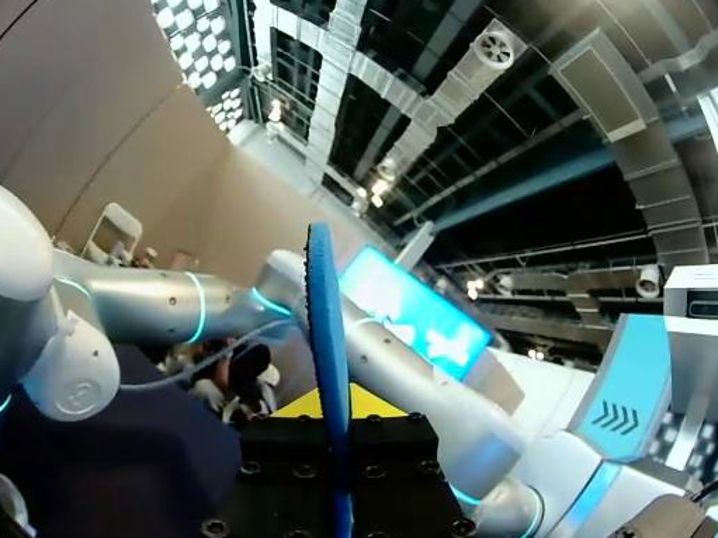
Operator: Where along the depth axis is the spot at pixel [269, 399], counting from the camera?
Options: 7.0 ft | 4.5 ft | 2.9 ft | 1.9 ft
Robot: 4.5 ft
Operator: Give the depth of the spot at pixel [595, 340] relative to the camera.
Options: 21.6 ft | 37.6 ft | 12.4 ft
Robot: 21.6 ft
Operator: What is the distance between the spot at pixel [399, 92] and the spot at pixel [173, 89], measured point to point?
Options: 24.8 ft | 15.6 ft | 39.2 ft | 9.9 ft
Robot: 15.6 ft
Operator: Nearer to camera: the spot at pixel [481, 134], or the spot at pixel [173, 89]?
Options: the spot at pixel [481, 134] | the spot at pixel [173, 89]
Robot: the spot at pixel [173, 89]
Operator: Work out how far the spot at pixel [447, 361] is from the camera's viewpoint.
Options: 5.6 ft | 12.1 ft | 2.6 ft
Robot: 5.6 ft
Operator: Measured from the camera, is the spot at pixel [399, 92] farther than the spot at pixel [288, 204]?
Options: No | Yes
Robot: Yes
